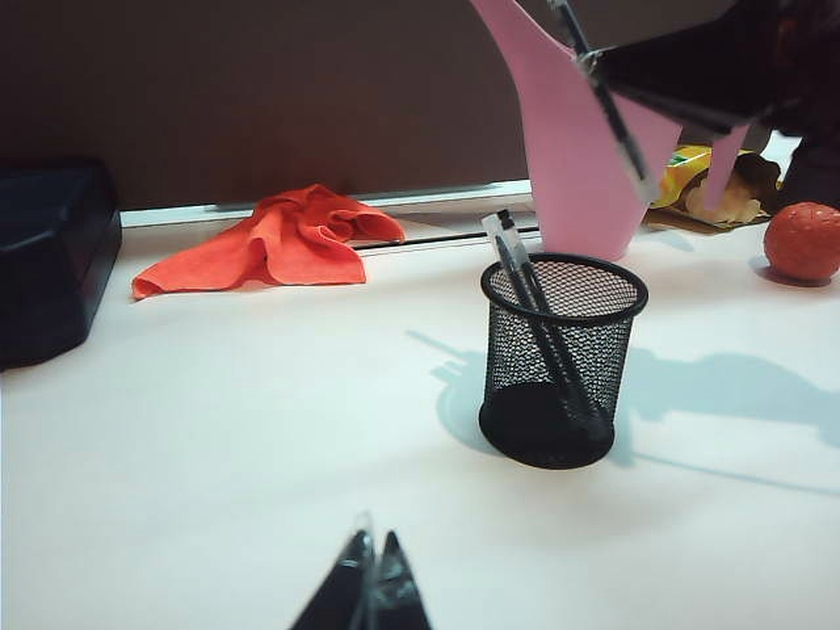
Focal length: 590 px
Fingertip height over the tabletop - 0.155 meters
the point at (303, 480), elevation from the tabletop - 0.000 meters
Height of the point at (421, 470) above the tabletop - 0.000 meters
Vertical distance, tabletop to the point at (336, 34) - 0.196 meters
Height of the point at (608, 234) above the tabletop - 0.029 meters
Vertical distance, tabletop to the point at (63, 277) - 0.054 meters
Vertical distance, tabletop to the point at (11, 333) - 0.029 meters
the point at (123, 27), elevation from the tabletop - 0.203 meters
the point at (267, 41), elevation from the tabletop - 0.190 meters
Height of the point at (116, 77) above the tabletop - 0.160 meters
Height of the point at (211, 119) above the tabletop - 0.115 meters
